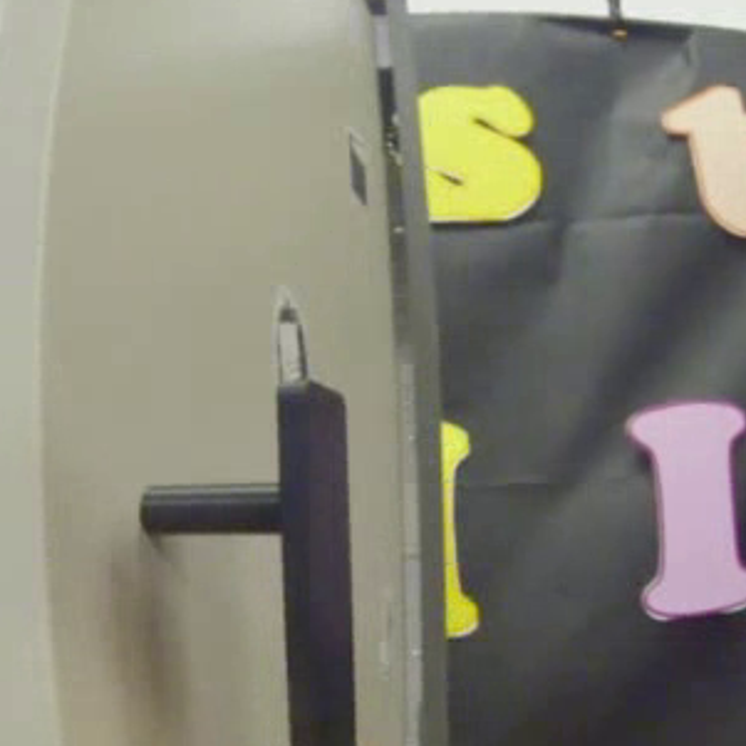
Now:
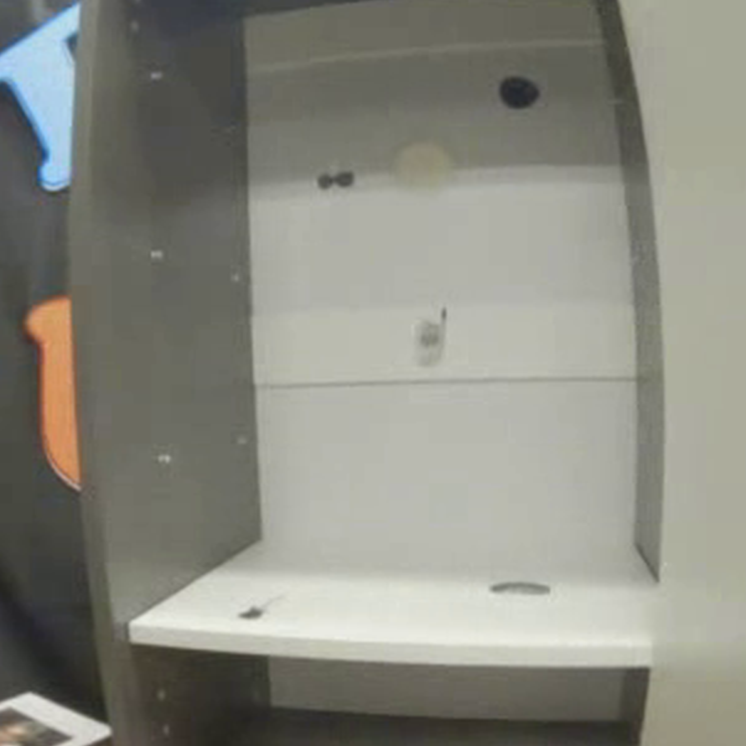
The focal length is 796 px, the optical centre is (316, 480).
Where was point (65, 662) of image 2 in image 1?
out of view
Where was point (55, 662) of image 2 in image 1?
out of view
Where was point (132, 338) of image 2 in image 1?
out of view
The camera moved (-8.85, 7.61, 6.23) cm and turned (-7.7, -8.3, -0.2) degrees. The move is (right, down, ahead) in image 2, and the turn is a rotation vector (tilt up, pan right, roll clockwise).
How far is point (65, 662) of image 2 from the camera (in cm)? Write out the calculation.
Match in image 1: out of view, so can't triangulate
Depth by eye ~ 107.7 cm
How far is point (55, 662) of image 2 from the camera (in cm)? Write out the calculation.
Match in image 1: out of view, so can't triangulate
Depth by eye ~ 108.2 cm
